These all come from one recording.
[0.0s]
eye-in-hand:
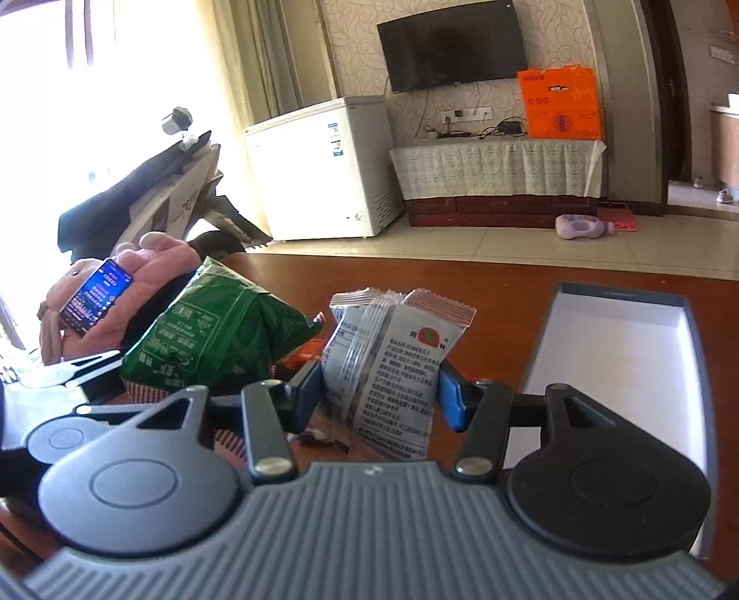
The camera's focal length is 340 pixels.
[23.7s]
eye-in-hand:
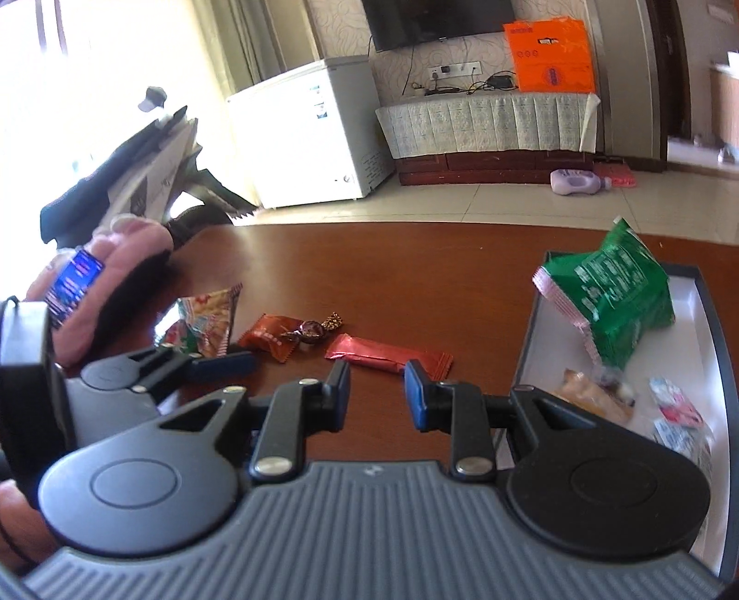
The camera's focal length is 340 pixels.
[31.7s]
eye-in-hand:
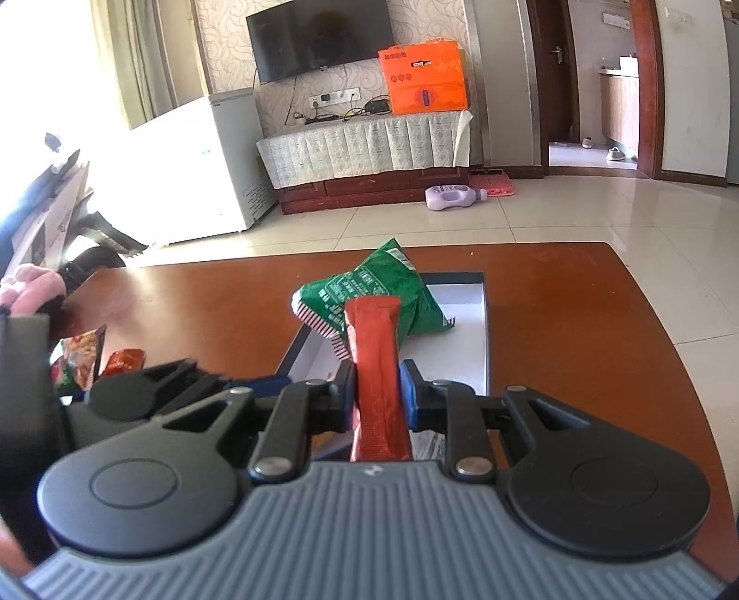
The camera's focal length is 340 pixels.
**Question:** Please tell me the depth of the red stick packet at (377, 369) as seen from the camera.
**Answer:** From where the picture was taken, the red stick packet at (377, 369) is about 0.12 meters away.

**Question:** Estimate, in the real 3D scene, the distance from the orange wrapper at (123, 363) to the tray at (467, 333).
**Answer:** Going straight from the orange wrapper at (123, 363) to the tray at (467, 333) covers 0.42 meters.

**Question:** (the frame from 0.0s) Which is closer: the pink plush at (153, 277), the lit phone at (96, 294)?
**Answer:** In the depth comparison of the pink plush at (153, 277) and the lit phone at (96, 294), the closer one is the lit phone.

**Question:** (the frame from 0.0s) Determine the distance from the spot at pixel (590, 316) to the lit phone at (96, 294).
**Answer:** The actual distance between the spot at pixel (590, 316) and the lit phone at (96, 294) is close to 0.75 meters.

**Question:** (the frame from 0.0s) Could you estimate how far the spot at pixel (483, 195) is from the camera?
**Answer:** The spot at pixel (483, 195) appears at a camera distance of 1.84 meters.

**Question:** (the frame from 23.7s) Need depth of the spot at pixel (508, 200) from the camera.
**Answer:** Measured from the camera, the spot at pixel (508, 200) is 1.58 meters away.

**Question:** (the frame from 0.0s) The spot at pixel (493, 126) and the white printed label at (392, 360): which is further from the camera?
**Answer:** Between the spot at pixel (493, 126) and the white printed label at (392, 360), the greater distance from the camera belongs to the spot at pixel (493, 126).

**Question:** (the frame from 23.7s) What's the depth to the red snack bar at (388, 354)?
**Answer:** The depth of the red snack bar at (388, 354) is 0.29 meters.

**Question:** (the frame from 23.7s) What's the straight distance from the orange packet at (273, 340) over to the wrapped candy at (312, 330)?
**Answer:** The estimated distance from the wrapped candy at (312, 330) to the orange packet at (273, 340) is 0.04 meters.

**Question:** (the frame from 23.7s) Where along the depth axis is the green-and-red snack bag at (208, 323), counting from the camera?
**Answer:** The estimated depth of the green-and-red snack bag at (208, 323) from the camera is 0.33 meters.

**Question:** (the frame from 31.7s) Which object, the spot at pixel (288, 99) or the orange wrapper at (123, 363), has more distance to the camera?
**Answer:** Given the spot at pixel (288, 99) and the orange wrapper at (123, 363), the farther one from the lens is the spot at pixel (288, 99).

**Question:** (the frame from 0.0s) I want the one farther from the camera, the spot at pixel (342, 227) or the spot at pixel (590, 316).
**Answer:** Of the spot at pixel (342, 227) and the spot at pixel (590, 316), the one farther from the camera is the spot at pixel (342, 227).

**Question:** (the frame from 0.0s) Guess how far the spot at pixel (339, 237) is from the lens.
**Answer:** The camera sees the spot at pixel (339, 237) at a depth of 2.19 meters.

